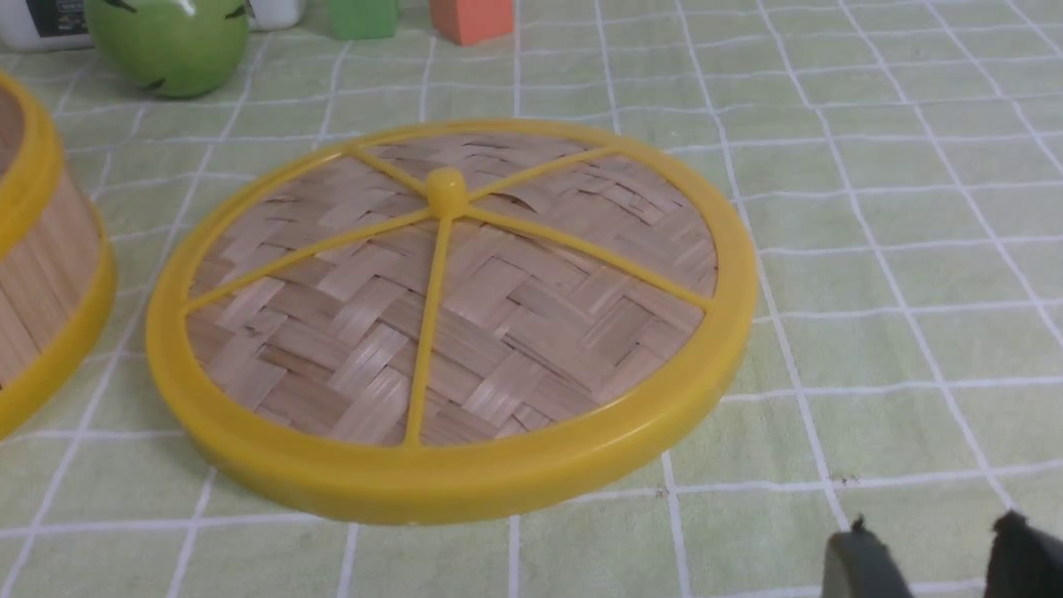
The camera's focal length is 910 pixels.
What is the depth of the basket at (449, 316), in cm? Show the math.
True size: about 21.2 cm
Opposite edges: (147, 351), (755, 293)
Size in the image = sqrt((755 - 147)^2 + (351 - 293)^2) = 611 px
Depth = focal length * true size / size in the image = 910 * 21.2 / 611 = 31.6 cm
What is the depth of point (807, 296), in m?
0.35
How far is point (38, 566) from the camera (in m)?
0.27
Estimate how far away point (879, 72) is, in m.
0.48
